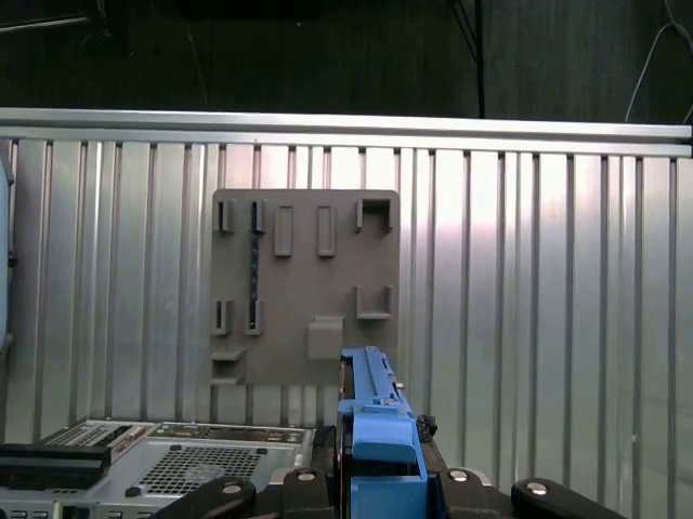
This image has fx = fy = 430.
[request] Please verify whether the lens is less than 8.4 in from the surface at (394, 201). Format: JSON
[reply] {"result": false}
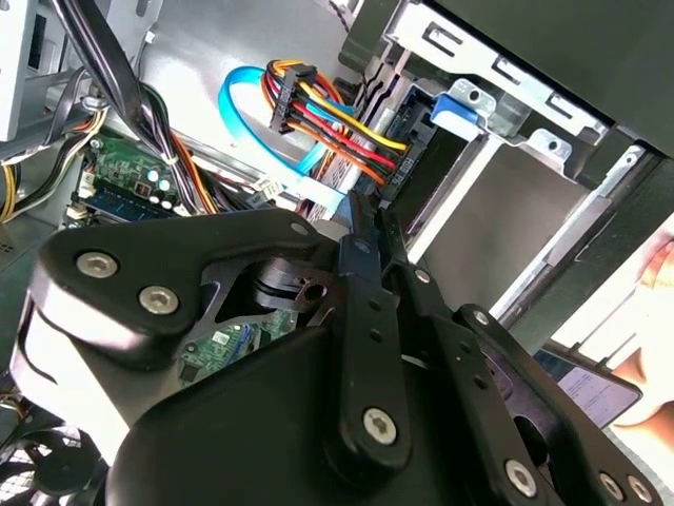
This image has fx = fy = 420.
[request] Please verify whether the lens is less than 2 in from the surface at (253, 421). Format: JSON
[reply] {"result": false}
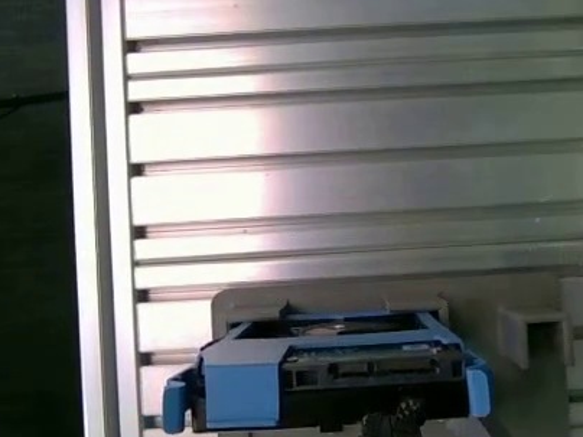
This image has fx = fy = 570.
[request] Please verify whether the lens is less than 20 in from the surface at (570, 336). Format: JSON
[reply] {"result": true}
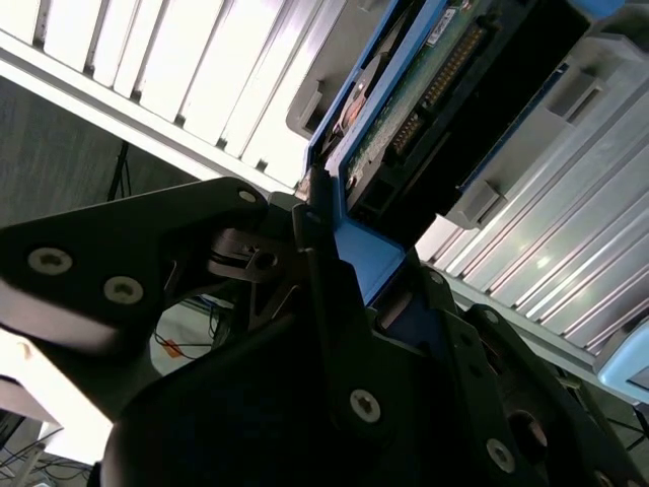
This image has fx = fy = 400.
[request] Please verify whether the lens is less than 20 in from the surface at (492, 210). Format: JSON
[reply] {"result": true}
